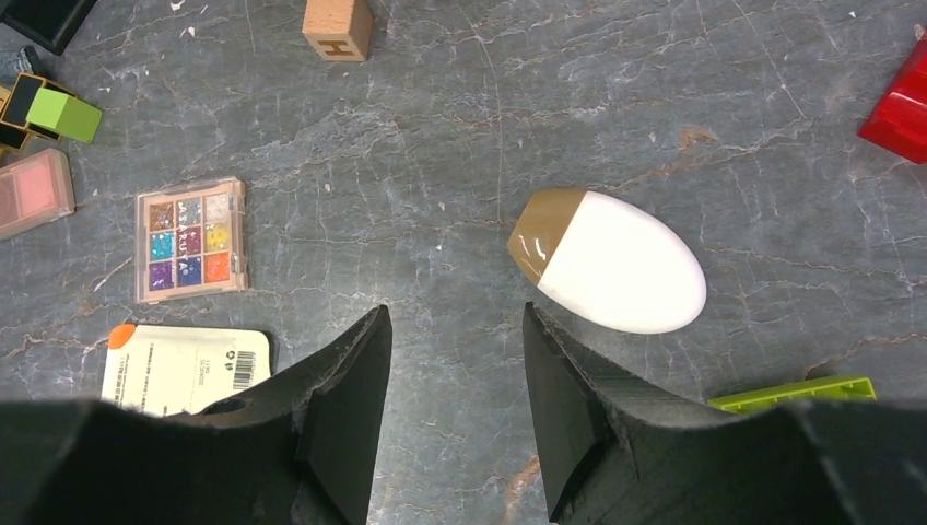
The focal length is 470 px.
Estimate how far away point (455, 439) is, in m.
0.25
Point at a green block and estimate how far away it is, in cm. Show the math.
Location: (62, 114)
Edges: (58, 132), (72, 97)
Span in the image = sqrt((72 - 58)^2 + (132 - 97)^2) = 38 px
True span ≈ 2.5 cm
Depth = focal length * true span / span in the image = 470 * 2.5 / 38 = 30.9 cm
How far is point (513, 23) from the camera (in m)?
0.28
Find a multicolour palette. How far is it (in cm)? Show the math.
Location: (191, 216)
Edges: (188, 186), (192, 295)
Span in the image = sqrt((192 - 188)^2 + (295 - 186)^2) = 109 px
True span ≈ 6.9 cm
Depth = focal length * true span / span in the image = 470 * 6.9 / 109 = 29.8 cm
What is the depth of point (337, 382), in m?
0.09
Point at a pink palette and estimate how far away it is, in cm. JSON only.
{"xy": [36, 194], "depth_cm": 31.0}
